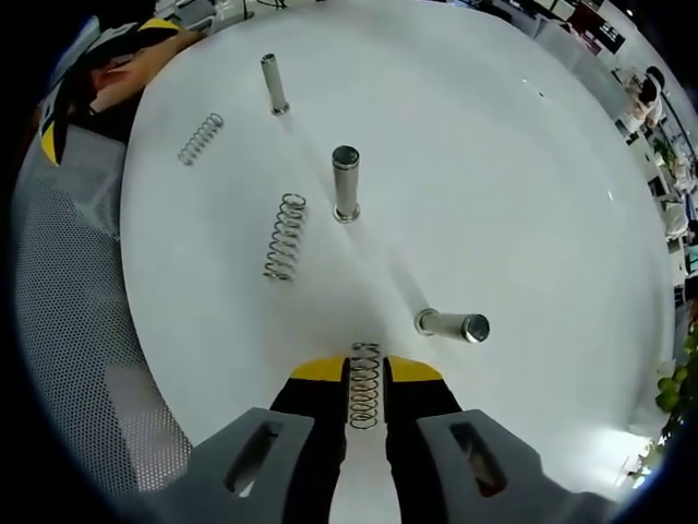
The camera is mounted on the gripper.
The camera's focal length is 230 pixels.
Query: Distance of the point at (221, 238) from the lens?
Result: 13.6 centimetres.
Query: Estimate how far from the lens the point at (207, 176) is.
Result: 14.6 centimetres.
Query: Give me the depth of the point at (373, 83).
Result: 17.8 centimetres.
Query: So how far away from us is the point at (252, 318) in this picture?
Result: 12.5 centimetres.
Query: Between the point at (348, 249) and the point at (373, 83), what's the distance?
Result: 17.0 centimetres.
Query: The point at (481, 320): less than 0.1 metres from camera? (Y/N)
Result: Y.
